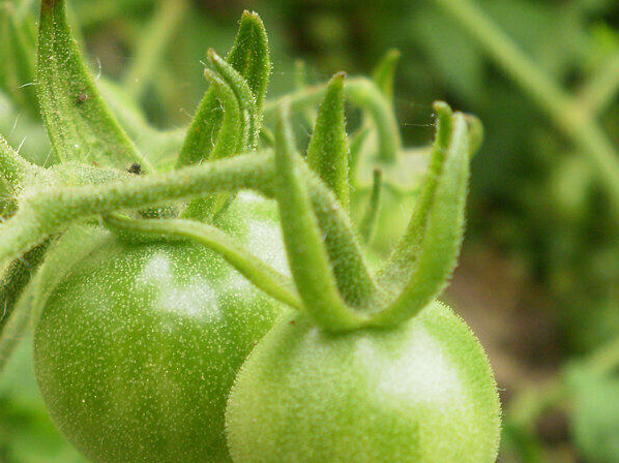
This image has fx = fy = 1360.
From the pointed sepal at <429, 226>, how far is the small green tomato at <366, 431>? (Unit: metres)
Best guess: 0.018 metres.

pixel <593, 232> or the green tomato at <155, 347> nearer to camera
The green tomato at <155, 347>, it seems.

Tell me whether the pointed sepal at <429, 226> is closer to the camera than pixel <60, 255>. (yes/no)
yes

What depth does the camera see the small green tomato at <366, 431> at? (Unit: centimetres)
11.5 centimetres.

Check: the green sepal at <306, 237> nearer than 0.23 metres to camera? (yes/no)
yes

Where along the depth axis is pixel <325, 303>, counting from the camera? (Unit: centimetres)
That's 11.5 centimetres.

